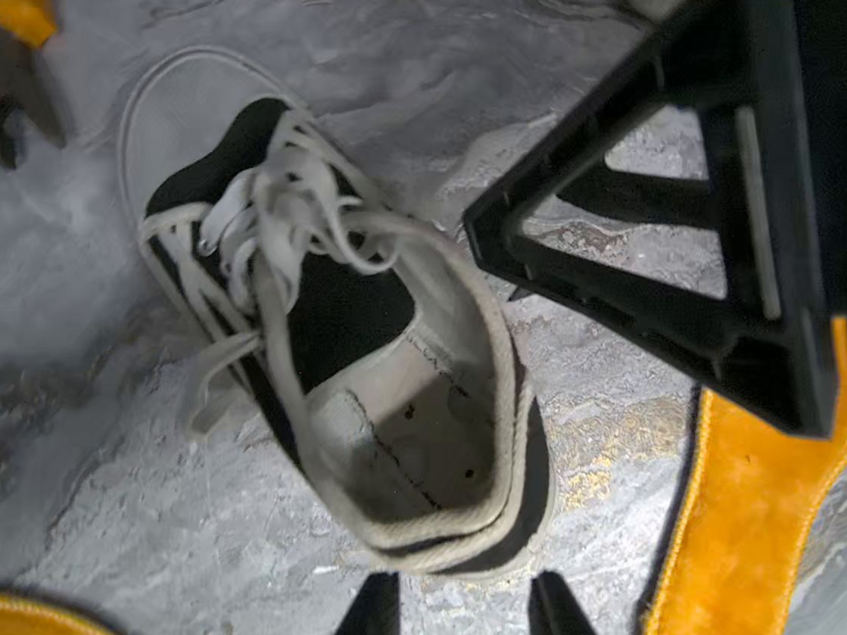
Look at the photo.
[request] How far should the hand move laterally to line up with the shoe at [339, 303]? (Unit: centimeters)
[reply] Left: 5.0 centimeters.
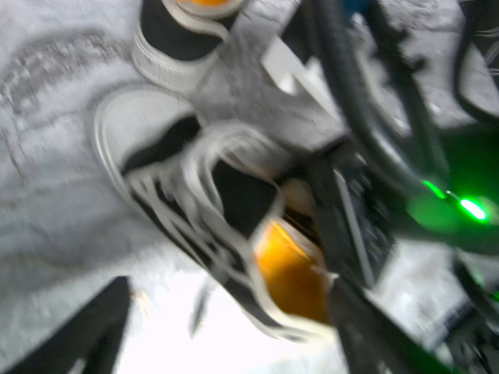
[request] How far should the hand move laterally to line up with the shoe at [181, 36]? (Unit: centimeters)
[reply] Left: 3.8 centimeters.
